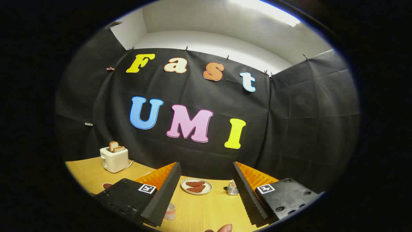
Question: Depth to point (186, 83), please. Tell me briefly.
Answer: Looks like 858mm.

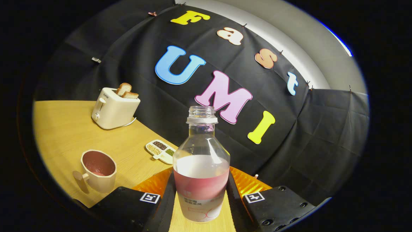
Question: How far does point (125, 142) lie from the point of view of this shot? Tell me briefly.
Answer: Point (125, 142) sits about 384mm away.

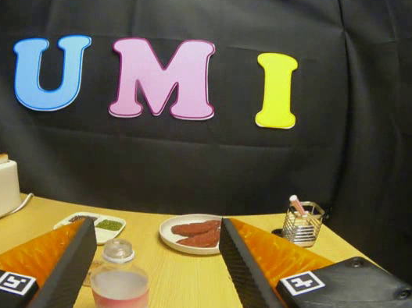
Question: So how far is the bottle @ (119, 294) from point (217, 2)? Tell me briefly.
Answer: About 952mm, straight-line.

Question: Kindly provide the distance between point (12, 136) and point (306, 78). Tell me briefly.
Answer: 1098mm

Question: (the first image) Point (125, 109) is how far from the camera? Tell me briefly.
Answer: Close to 757mm.

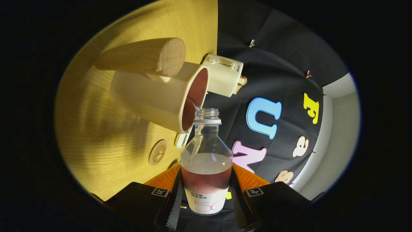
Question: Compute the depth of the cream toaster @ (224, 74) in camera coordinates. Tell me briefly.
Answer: About 354mm.

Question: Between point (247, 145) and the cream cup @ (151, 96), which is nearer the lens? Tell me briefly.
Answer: The cream cup @ (151, 96) is closer to the camera.

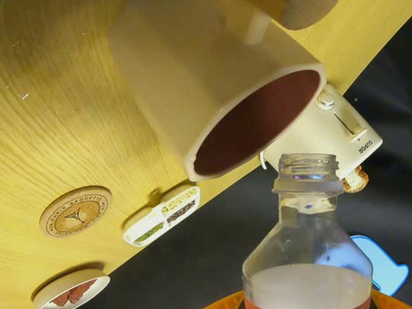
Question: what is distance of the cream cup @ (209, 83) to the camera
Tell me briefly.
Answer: Depth: 83mm.

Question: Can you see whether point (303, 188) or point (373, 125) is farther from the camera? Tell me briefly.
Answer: Point (373, 125) is further away.

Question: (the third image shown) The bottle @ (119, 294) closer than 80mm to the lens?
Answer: No.

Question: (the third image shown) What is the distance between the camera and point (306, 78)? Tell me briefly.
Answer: About 816mm from the camera.

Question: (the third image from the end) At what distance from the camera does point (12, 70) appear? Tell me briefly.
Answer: Estimated at 709mm.

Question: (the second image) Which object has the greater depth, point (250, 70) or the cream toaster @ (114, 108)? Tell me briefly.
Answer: Point (250, 70), it's more distant.

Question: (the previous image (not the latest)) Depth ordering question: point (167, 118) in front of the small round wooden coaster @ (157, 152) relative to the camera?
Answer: Yes.

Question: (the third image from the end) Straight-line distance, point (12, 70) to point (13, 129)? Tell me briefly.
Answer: My estimate is 270mm.

